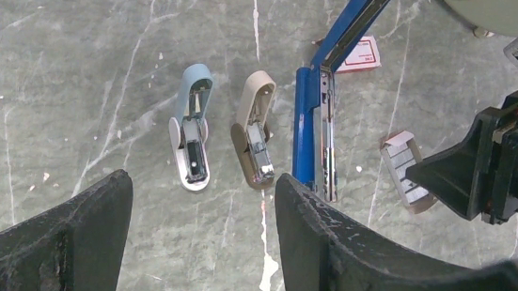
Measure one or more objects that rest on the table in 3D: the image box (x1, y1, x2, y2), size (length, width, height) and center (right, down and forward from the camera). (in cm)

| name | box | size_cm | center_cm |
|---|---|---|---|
| light blue stapler | [169, 64, 213, 191] | [9.2, 3.1, 7.0] | [-5.2, -1.0, 33.2] |

